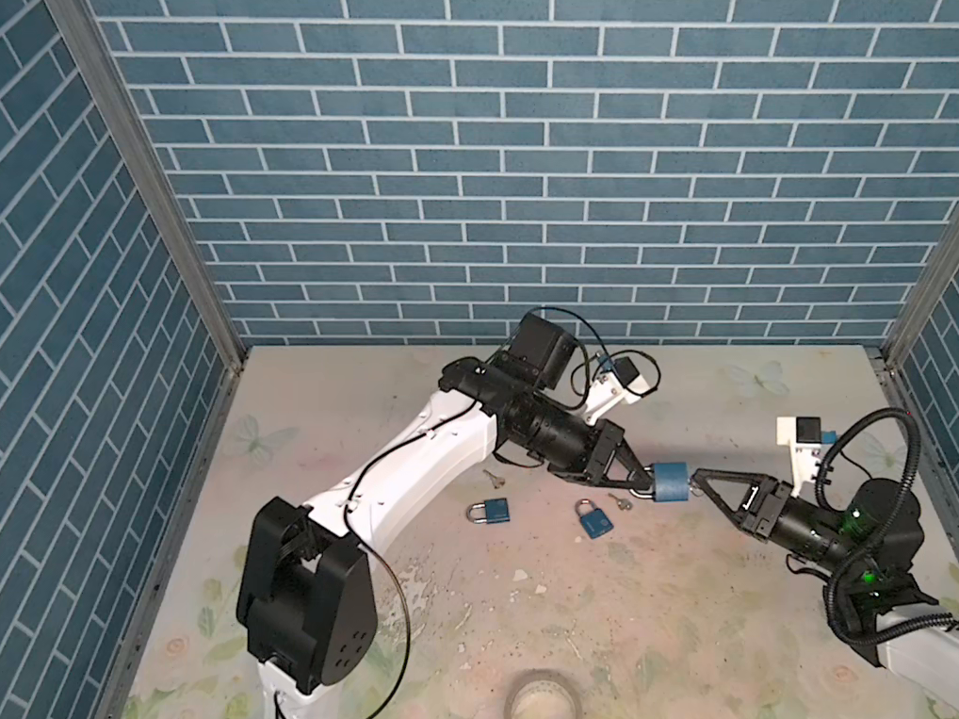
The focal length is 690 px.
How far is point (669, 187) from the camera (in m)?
1.021
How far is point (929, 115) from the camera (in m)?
0.945
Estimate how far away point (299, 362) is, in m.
1.237
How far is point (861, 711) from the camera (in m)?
0.855
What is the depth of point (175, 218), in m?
1.036
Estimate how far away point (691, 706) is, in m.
0.855
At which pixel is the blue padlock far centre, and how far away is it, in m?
(596, 523), 1.001 m
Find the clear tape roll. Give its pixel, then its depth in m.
(544, 710), 0.848 m
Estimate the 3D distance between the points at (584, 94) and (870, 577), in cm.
68.0
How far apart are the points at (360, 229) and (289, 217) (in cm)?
10.7
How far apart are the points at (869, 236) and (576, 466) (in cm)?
68.9
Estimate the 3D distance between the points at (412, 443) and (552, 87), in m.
0.573
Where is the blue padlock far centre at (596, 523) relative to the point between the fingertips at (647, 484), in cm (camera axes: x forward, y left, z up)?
21.6, 4.0, -7.8
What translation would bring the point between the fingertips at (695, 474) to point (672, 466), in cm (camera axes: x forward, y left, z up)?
-0.4, 2.8, 0.9
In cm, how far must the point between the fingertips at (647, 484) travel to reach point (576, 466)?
10.5
